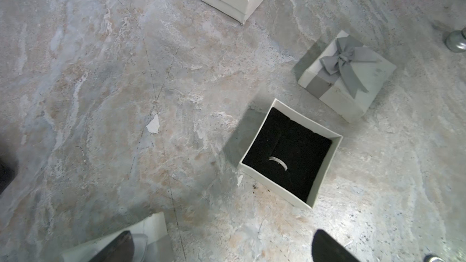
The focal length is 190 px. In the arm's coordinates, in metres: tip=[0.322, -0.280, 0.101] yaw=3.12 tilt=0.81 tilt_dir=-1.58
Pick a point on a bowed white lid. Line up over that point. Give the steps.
Bowed white lid: at (345, 76)
Spot straight below the gripper: (224, 218)
Error right in the image ≈ 0.133 m
Error up in the image ≈ 0.134 m
Image right, in the arm's axes = (cos(yaw), sin(yaw)) = (cos(3.12), sin(3.12)) = (-1.000, 0.022)
Image up, in the arm's axes = (-sin(yaw), cos(yaw)) = (-0.022, -1.000)
Move = error right × image right + error up × image up = 0.133 × (-1.000, 0.022) + 0.134 × (-0.022, -1.000) = (-0.136, -0.131) m
Target = tip + move = (0.322, -0.280) + (-0.136, -0.131) = (0.186, -0.411) m
Length of the move = √((-0.136)² + (-0.131)²) = 0.189 m
Lined up already (within 0.02 m)? 0.189 ≥ 0.02, so no
